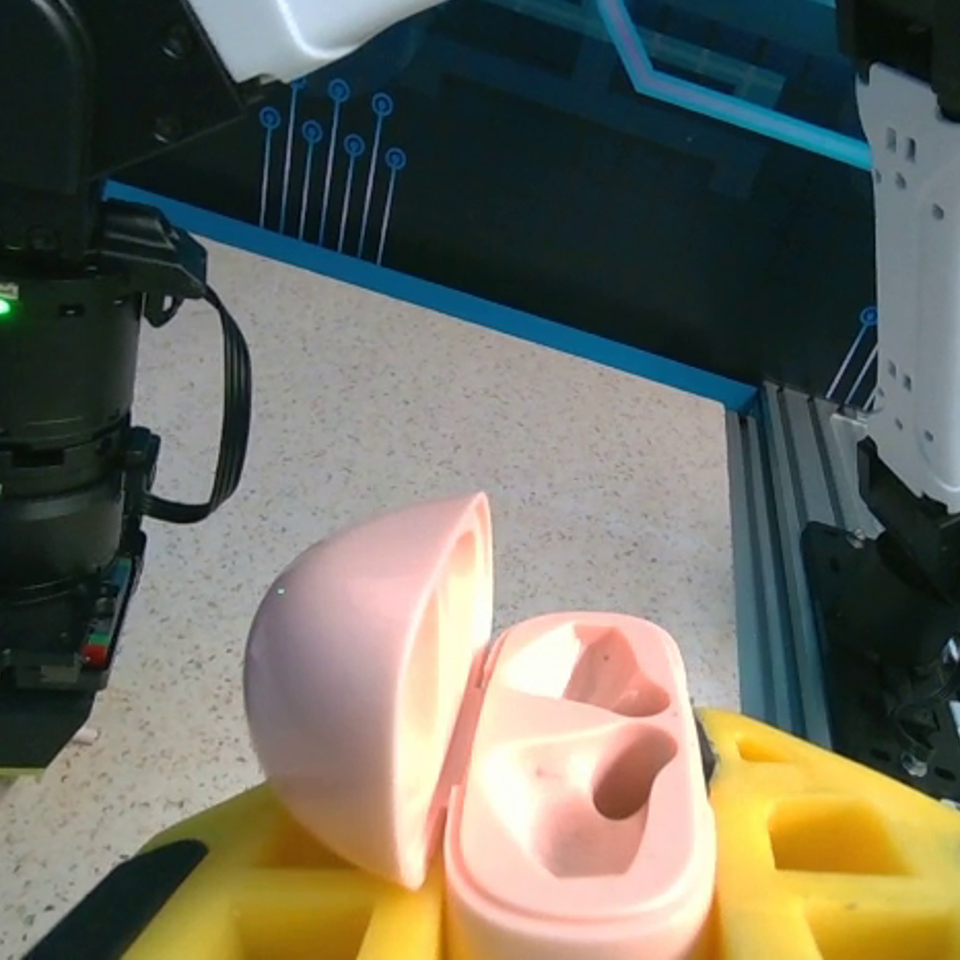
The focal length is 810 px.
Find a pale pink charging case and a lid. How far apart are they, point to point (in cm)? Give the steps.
Pale pink charging case: at (536, 748), depth ≈ 6.7 cm
Lid: at (367, 641), depth ≈ 5.6 cm
Offset in the image plane ≈ 1.6 cm
Depth offset = 6.7 − 5.6 = 1.1 cm
Straight-line distance = √(offset in the image plane² + depth offset²) = √(1.6² + 1.1²) = 1.9 cm
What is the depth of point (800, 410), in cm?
70.7
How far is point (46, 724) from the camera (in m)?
0.25
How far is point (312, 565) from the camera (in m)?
0.06
